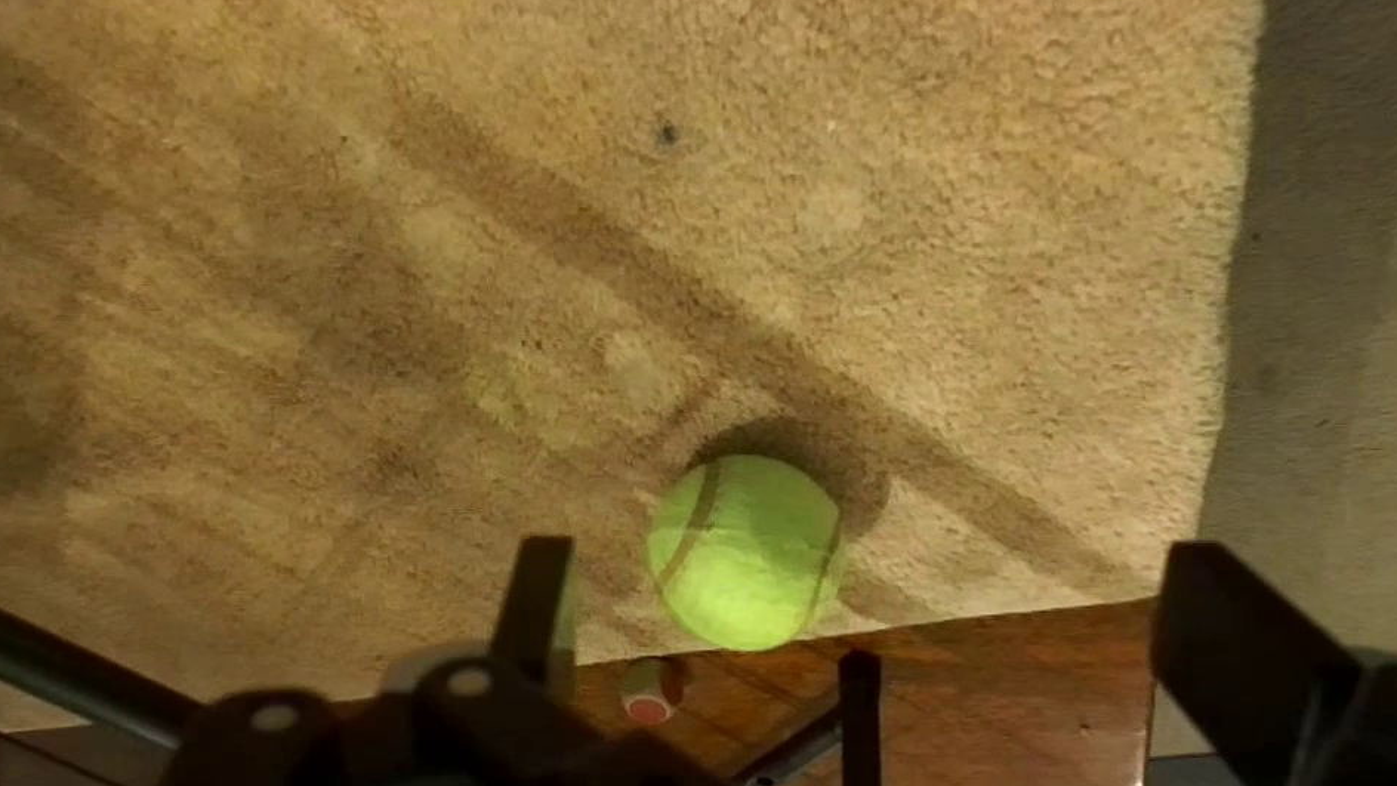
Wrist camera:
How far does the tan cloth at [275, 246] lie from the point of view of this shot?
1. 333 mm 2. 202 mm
1
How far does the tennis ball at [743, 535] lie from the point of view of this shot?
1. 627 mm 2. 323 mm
2
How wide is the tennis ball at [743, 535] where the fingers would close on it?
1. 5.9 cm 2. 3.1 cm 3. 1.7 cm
1
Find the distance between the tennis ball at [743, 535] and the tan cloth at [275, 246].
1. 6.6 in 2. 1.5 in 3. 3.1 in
1
